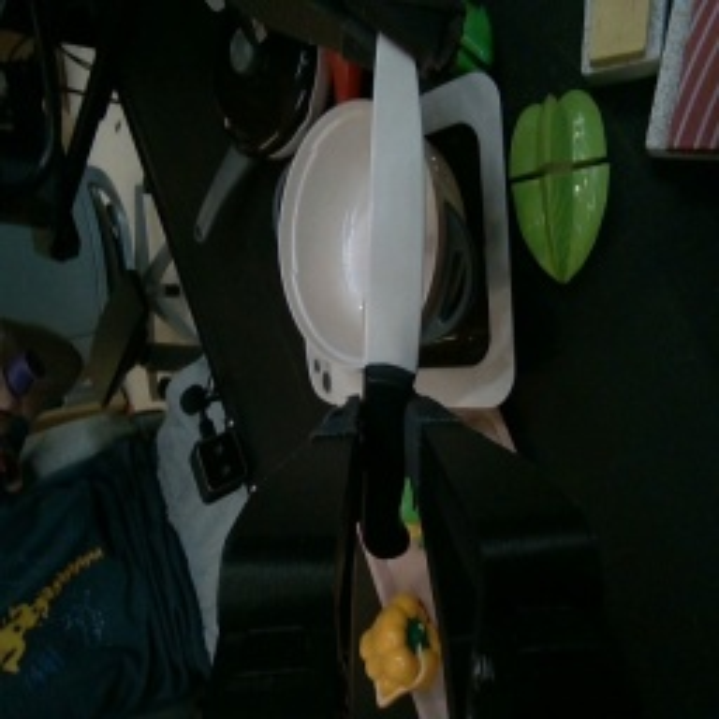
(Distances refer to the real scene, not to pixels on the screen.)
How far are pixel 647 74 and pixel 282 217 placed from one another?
0.690 ft

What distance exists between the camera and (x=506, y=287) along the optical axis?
0.846 ft

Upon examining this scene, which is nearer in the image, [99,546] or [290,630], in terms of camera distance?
[290,630]

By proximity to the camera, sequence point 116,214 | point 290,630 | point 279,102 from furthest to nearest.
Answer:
point 116,214, point 279,102, point 290,630

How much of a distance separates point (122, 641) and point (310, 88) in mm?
647

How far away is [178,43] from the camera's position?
0.461 m

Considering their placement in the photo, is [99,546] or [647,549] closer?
[647,549]

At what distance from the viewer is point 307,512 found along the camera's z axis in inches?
3.19

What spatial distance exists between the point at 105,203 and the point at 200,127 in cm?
77.3

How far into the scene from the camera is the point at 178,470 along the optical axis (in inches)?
26.71

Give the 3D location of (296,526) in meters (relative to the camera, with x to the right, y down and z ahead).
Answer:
(-0.012, 0.022, 0.078)

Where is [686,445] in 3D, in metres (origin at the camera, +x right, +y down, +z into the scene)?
(0.179, 0.036, 0.241)

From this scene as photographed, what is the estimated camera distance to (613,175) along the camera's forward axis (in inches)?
9.98

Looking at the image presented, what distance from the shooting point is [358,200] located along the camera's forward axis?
27.9cm

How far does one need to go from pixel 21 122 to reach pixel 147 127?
7.43 inches

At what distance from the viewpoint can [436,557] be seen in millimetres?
112

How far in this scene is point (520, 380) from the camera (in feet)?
0.958
